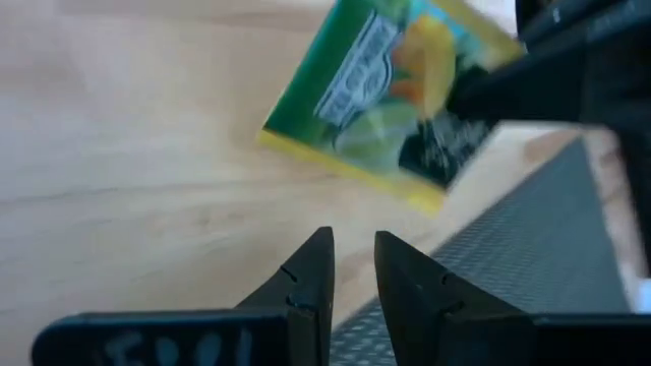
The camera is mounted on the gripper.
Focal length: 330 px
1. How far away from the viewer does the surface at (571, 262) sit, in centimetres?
Its depth is about 27 centimetres.
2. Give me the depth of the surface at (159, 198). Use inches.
4 inches.
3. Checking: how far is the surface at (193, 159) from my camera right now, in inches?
The camera is 4 inches from the surface at (193, 159).
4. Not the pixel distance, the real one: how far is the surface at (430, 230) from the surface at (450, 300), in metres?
Somewhere around 0.11 metres.
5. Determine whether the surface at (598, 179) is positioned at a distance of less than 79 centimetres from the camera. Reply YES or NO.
YES.
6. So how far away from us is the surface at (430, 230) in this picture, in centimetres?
Somewhere near 17 centimetres.
